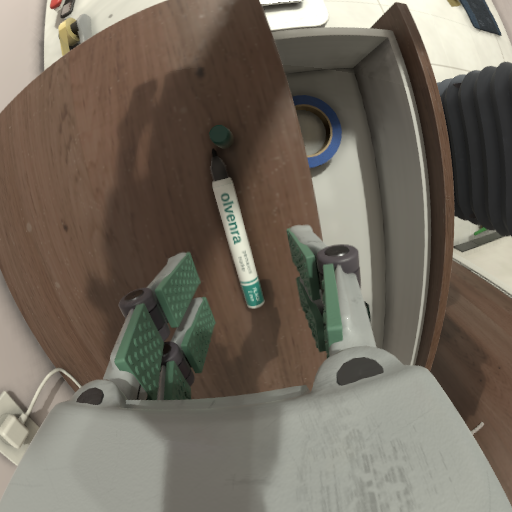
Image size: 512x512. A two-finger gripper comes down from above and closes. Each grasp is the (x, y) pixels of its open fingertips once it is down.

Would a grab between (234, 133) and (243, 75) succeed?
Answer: No

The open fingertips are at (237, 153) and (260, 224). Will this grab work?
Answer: No

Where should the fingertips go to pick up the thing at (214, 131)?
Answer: [[220, 116], [226, 161]]

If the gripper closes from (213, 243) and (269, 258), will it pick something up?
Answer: Yes

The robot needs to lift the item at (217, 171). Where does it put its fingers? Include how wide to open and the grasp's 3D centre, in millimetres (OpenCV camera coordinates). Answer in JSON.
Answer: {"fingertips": [[215, 236], [258, 225]], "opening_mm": 39, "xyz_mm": [-17, -21, 208]}

